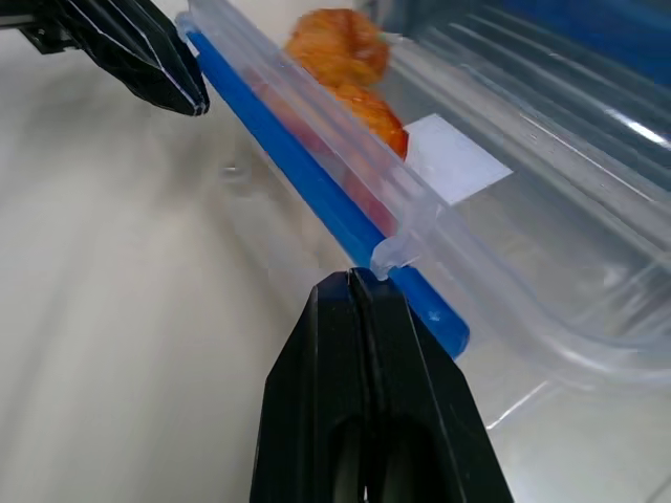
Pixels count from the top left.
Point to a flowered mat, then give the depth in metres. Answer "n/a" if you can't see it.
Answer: n/a
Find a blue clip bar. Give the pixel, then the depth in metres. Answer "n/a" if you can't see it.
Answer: (315, 200), 0.11 meters
